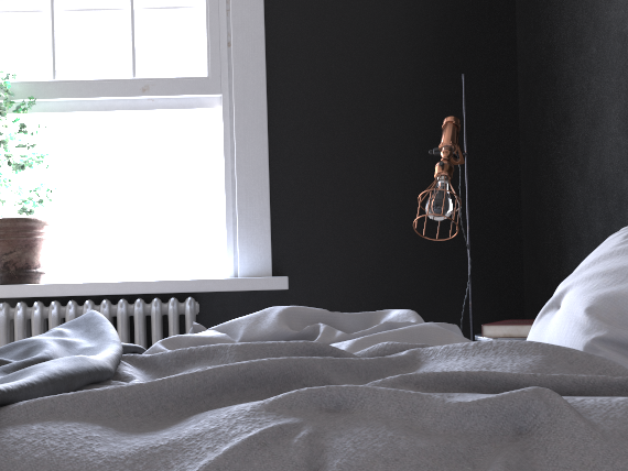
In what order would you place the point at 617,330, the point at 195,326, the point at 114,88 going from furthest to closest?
the point at 114,88
the point at 195,326
the point at 617,330

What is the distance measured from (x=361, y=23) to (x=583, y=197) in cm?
163

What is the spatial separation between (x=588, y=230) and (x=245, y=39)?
204cm

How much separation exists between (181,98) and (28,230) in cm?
110

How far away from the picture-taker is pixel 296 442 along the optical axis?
53.7 inches

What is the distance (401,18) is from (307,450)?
442 centimetres

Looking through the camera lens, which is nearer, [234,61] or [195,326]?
[195,326]

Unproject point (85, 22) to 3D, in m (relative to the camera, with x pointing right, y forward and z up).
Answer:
(-1.23, 5.23, 1.15)

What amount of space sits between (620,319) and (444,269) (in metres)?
3.04

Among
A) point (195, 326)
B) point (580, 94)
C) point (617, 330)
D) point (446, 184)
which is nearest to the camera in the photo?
point (617, 330)

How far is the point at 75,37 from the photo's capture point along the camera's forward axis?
206 inches

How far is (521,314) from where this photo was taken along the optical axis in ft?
17.9

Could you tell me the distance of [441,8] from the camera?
5509 mm

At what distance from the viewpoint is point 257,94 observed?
5246 millimetres

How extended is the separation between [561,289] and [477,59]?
305 cm

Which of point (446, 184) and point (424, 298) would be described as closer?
point (446, 184)

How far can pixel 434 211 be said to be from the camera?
3909 millimetres

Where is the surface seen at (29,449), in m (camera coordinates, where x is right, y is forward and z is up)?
(-0.39, 1.32, -0.30)

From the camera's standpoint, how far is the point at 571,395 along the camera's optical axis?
1.68 meters

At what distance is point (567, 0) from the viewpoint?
476 cm

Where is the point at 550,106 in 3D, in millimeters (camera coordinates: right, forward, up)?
(1171, 5016, 641)

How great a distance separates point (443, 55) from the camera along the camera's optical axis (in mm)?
5497

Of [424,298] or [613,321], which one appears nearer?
[613,321]
